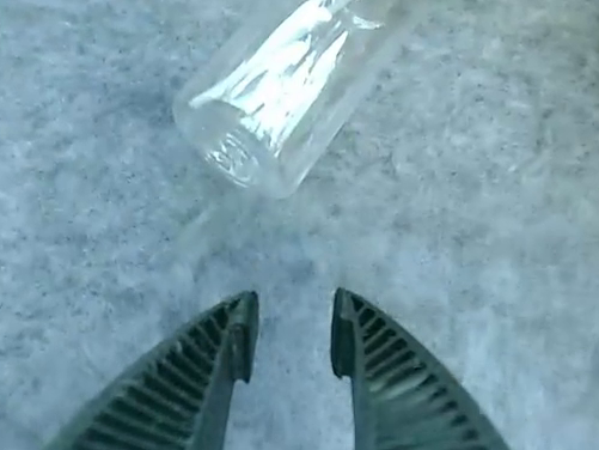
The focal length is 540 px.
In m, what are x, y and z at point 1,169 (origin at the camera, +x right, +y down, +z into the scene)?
(-0.094, -0.018, 0.171)

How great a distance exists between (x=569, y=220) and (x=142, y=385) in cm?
13.6

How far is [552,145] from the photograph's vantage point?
0.176m

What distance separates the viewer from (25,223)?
0.165 meters

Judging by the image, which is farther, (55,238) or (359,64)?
(359,64)

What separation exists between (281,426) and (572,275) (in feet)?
0.313

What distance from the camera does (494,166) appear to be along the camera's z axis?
0.569 ft

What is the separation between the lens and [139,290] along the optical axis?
158 millimetres

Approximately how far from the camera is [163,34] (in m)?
0.190

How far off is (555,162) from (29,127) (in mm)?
171

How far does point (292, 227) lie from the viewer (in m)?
0.165

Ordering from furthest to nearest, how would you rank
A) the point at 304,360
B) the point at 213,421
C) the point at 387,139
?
the point at 387,139 → the point at 304,360 → the point at 213,421

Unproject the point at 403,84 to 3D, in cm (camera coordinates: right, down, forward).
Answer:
(3.6, -4.9, 18.4)

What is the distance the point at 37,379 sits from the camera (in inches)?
5.88

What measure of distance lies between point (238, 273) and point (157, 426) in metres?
0.075

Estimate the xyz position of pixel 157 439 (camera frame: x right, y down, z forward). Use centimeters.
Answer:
(-2.2, 3.3, 8.4)

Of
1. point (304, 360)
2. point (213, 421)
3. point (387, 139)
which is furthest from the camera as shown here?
point (387, 139)

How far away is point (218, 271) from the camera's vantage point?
0.526 feet

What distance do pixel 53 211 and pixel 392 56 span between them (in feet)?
0.406

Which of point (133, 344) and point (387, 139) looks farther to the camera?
point (387, 139)

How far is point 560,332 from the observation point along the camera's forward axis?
0.510 feet

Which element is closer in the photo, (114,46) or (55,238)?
(55,238)

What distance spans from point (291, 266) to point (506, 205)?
70 mm
